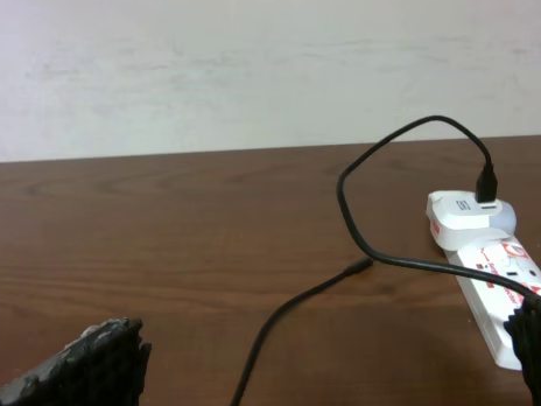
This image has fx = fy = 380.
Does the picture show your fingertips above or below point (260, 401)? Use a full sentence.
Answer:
The fingertips appear above point (260, 401) in the picture.
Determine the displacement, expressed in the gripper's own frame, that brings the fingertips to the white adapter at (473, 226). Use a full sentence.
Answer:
Move the gripper 138 millimeters to the right, 83 millimeters down and 219 millimeters forward.
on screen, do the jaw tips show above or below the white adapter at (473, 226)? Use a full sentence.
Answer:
In the photo, the jaw tips are below the white adapter at (473, 226).
